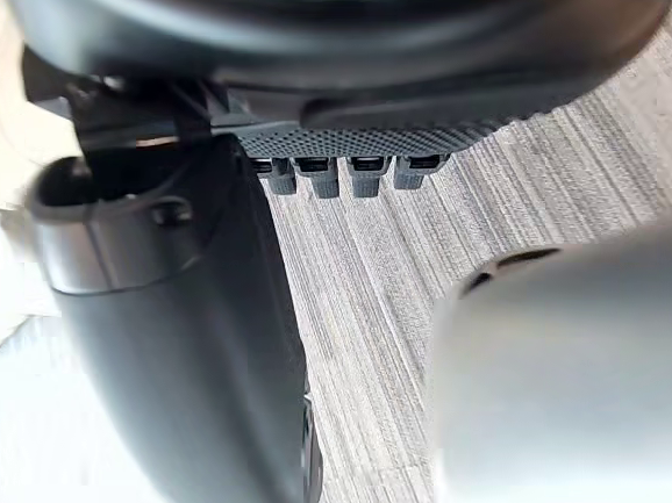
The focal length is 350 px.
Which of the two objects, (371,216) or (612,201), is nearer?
(612,201)

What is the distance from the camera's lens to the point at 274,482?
0.06 m

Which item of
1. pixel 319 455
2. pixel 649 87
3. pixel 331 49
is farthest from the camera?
pixel 649 87

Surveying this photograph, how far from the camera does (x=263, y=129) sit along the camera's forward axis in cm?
6.6

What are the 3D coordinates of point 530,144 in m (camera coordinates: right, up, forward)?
(0.301, 0.166, 0.547)

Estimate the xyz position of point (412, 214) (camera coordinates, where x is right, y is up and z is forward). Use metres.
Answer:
(0.141, 0.069, 0.650)

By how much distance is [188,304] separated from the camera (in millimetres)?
48

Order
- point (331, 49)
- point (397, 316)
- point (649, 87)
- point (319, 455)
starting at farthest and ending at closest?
1. point (397, 316)
2. point (649, 87)
3. point (319, 455)
4. point (331, 49)

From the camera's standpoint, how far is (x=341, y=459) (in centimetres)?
70.5

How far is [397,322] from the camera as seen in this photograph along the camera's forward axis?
657mm

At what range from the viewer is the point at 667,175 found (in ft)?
1.51

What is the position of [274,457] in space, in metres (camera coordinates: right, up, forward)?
(-0.011, -0.036, 0.062)

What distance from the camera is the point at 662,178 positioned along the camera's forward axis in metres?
0.46

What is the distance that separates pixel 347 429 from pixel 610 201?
0.59 metres

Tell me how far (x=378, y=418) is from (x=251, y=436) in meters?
0.68

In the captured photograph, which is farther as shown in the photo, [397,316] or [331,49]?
[397,316]

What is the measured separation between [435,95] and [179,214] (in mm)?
39

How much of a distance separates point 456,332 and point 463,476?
0.03m

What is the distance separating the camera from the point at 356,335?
0.70 meters

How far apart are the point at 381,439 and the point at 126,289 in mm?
718

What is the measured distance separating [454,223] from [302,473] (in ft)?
1.92

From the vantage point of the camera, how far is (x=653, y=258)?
53 millimetres

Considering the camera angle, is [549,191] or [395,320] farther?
[395,320]
